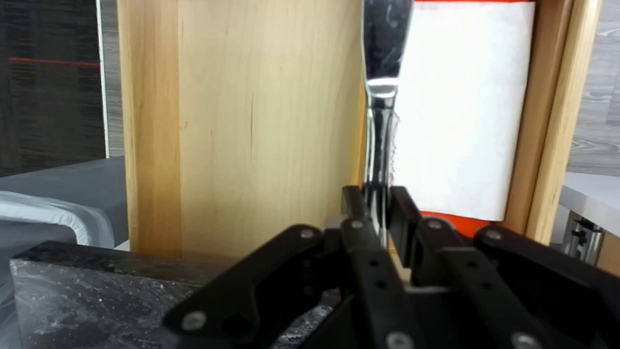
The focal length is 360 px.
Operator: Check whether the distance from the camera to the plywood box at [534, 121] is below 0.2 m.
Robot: No
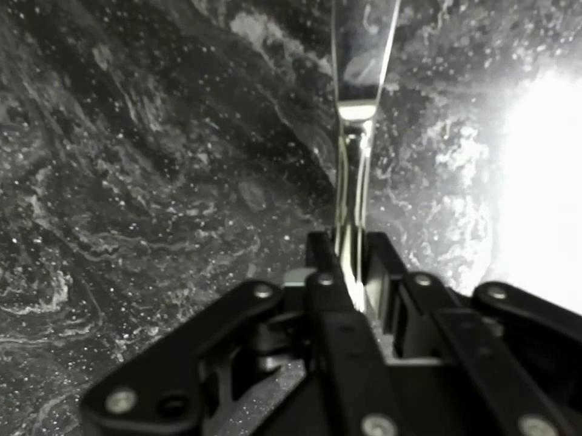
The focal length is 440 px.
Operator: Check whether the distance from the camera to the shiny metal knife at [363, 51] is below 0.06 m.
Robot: No
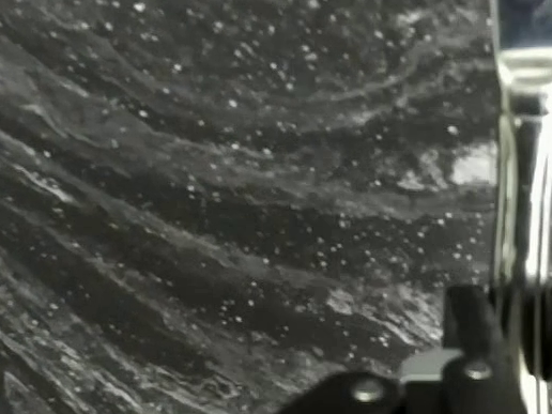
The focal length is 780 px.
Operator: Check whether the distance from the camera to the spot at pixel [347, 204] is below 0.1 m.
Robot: No
